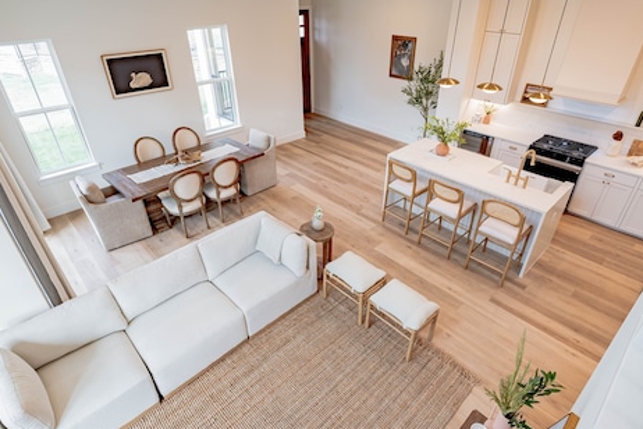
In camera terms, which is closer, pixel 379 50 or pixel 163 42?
pixel 163 42

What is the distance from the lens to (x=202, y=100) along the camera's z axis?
604 centimetres

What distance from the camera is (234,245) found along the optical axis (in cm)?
352

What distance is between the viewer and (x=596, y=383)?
1723 mm

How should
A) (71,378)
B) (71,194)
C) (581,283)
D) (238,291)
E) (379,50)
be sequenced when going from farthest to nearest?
1. (379,50)
2. (71,194)
3. (581,283)
4. (238,291)
5. (71,378)

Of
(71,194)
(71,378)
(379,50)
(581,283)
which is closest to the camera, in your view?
(71,378)

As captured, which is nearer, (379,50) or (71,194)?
(71,194)

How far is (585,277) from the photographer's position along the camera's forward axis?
13.2ft

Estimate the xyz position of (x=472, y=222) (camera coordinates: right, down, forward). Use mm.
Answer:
(1817, 91, 4390)

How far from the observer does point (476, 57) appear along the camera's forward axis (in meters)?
5.38

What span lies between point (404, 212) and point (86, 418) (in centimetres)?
404

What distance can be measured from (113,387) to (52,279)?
1055 millimetres

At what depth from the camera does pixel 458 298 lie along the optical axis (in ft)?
12.5

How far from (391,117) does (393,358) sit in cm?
554

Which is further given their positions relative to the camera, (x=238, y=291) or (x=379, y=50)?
(x=379, y=50)

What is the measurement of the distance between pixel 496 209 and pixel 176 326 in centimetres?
322

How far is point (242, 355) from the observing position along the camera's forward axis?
10.6 ft

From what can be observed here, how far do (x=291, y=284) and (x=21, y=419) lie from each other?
6.58ft

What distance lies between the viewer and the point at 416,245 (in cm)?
455

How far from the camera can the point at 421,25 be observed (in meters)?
6.43

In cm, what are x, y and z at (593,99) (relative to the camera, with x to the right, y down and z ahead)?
(335, -141, 445)

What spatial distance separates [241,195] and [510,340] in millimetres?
4049

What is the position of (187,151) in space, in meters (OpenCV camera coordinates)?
(-1.98, -0.94, 5.48)
